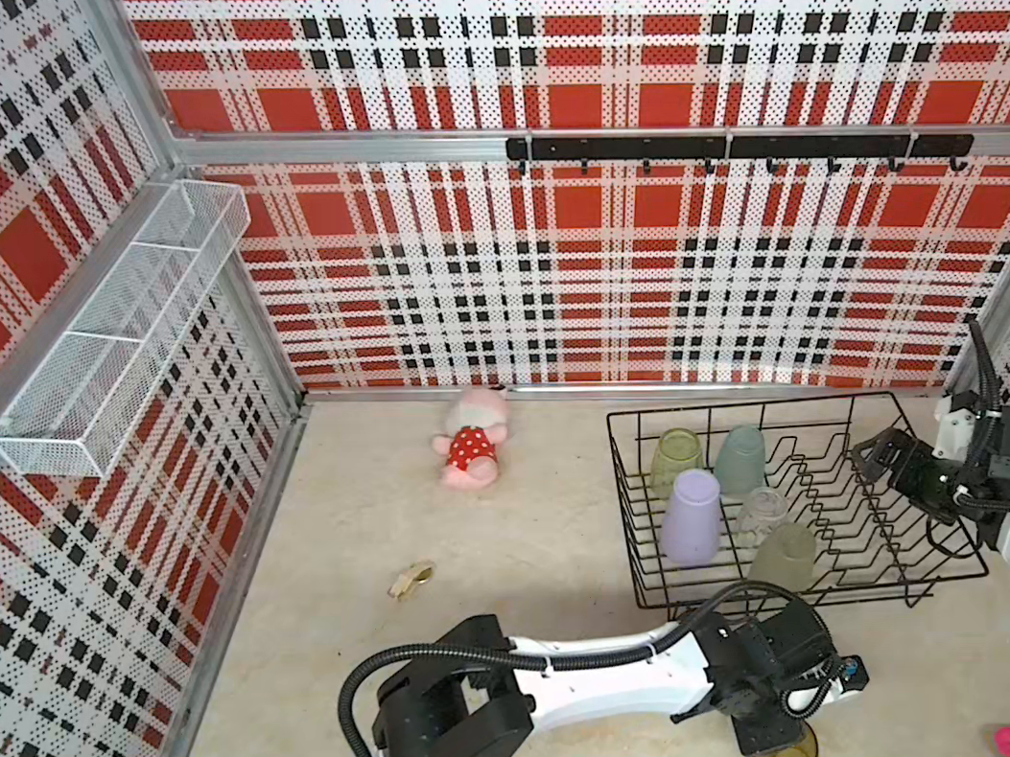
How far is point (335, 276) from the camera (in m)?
1.09
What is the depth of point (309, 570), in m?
1.04
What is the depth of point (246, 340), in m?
1.13
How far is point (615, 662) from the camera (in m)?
0.52
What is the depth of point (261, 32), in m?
0.82
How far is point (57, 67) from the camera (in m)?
0.75
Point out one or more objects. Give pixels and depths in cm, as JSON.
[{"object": "pink plush toy polka dress", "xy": [475, 420], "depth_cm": 110.7}, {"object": "white wire mesh shelf", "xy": [116, 352], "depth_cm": 75.5}]
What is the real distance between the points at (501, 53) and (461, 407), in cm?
49.6
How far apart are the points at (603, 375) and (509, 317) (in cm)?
20.8
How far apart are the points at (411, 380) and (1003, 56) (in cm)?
99.5
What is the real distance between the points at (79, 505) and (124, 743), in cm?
29.3
